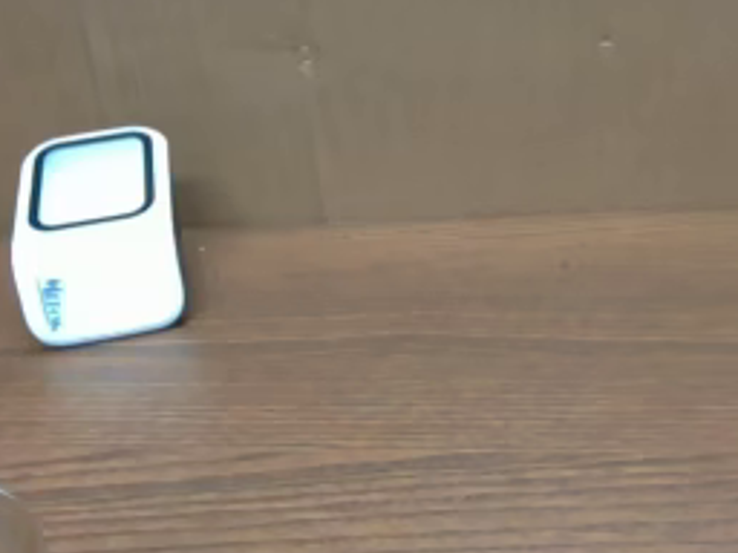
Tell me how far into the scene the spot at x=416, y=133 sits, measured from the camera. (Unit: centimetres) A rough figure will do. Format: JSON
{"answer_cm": 62}
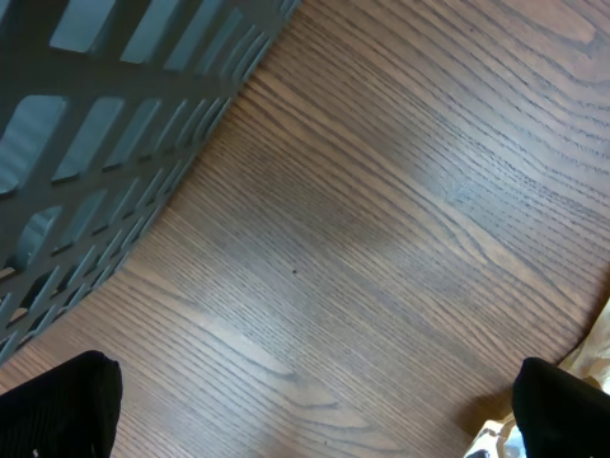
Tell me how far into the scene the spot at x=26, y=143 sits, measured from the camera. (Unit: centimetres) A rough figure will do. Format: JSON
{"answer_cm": 28}
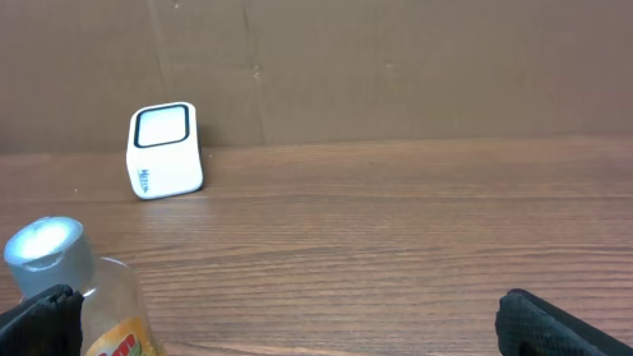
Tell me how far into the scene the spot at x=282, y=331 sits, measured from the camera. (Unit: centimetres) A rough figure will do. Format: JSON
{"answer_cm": 33}
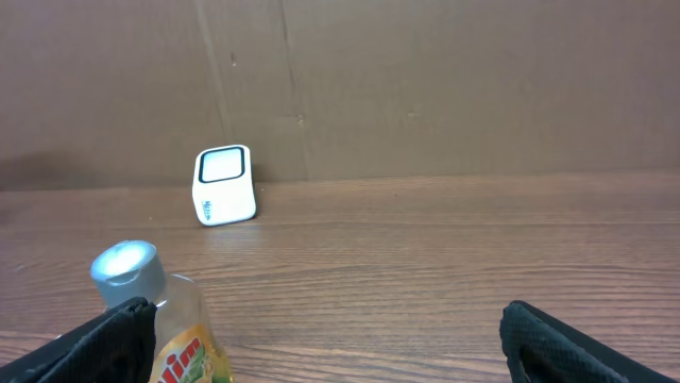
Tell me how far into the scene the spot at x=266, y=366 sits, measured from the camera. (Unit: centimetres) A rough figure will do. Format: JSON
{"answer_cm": 30}
